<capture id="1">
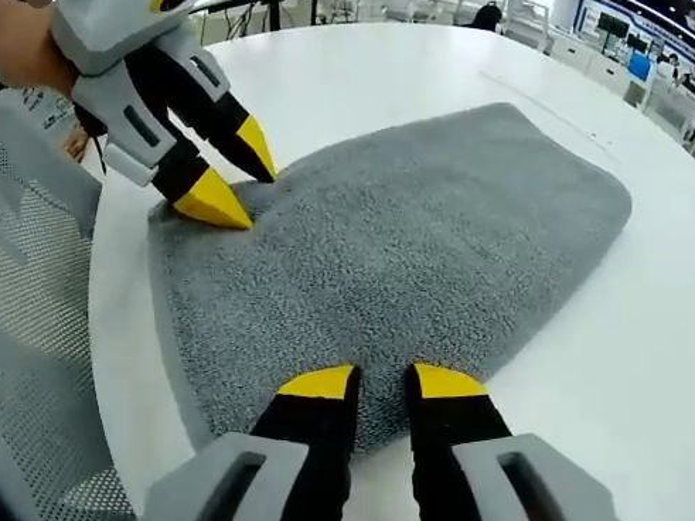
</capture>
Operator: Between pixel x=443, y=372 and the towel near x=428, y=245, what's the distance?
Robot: 8.0 centimetres
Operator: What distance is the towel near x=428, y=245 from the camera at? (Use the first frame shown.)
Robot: 16.5 centimetres
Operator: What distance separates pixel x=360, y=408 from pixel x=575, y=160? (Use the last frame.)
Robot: 29.4 centimetres
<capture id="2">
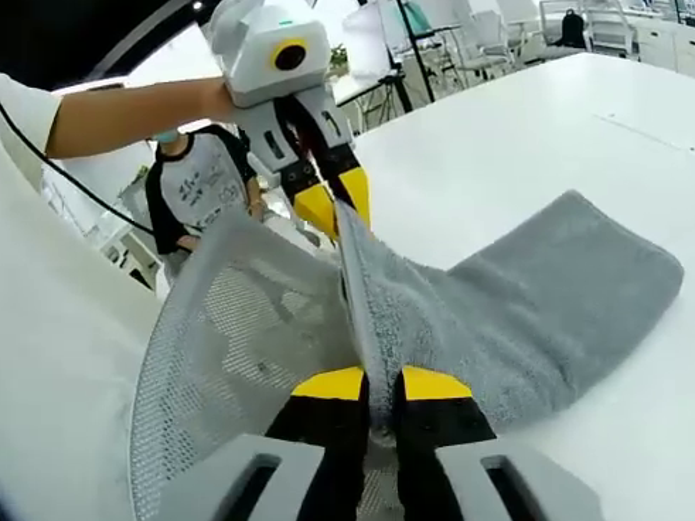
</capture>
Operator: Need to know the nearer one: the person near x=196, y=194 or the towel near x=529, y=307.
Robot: the towel
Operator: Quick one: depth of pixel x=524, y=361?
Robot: 20.8 centimetres
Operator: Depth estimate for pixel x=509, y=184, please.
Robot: 38.7 centimetres
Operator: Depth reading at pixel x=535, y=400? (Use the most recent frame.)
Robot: 18.4 centimetres
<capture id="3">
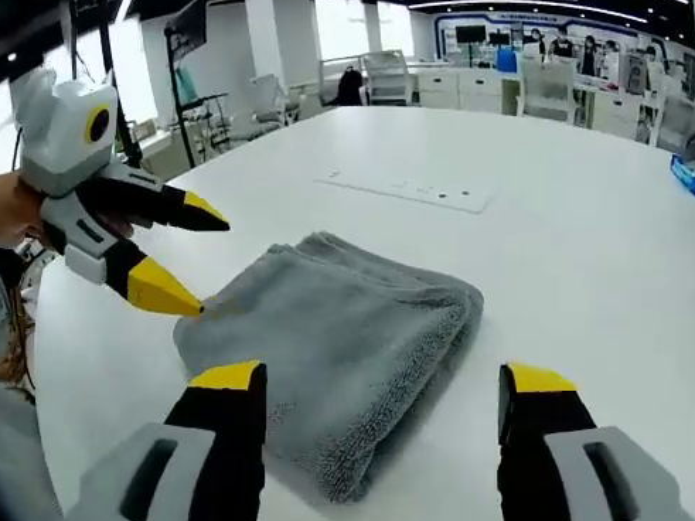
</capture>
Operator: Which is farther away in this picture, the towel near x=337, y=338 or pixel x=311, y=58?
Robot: pixel x=311, y=58
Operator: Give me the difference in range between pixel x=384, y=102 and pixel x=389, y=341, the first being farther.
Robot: 238.9 centimetres
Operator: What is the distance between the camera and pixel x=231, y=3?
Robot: 332.9 centimetres
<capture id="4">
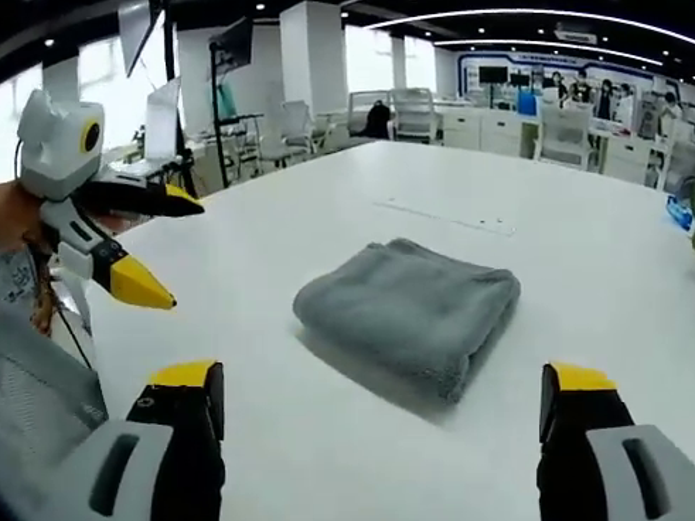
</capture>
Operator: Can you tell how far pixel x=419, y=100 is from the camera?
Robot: 260.5 centimetres
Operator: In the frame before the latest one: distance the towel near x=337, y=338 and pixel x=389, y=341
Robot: 3.6 centimetres
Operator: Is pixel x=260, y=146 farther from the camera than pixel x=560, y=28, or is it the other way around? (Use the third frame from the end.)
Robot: pixel x=560, y=28
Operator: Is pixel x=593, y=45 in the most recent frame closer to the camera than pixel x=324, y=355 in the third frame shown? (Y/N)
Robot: N
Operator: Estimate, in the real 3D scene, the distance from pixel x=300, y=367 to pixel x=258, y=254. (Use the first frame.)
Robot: 6.8 centimetres
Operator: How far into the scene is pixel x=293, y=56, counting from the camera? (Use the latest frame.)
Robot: 376.3 centimetres
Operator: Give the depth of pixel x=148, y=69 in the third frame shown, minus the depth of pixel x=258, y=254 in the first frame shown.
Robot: 278.6 centimetres
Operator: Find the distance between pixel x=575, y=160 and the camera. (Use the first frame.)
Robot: 22.4 centimetres
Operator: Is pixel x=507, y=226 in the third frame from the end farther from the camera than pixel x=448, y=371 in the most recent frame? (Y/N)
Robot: Y
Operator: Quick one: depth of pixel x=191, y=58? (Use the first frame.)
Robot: 13.9 centimetres
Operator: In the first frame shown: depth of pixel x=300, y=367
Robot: 12.7 centimetres
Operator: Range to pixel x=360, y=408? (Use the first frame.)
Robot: 11.5 centimetres
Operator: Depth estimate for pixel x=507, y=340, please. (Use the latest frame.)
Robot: 26.1 centimetres
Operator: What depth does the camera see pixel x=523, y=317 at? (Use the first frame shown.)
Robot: 13.7 centimetres
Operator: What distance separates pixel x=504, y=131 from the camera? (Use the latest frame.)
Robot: 218.6 centimetres
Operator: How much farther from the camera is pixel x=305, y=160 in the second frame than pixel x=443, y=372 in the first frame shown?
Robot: 11.1 centimetres
